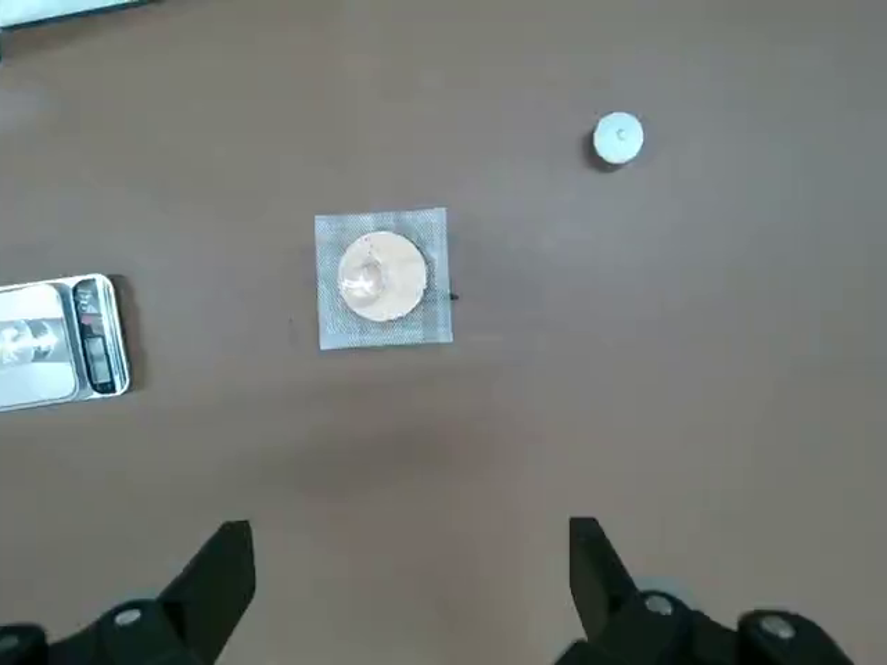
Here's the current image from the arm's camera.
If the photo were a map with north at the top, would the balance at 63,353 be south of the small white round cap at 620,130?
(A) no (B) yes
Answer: (B)
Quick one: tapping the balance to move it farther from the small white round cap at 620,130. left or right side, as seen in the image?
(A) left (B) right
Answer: (B)
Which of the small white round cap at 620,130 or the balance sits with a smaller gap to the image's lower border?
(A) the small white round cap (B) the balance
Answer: (B)
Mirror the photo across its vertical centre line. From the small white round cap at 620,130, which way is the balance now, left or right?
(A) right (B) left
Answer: (A)
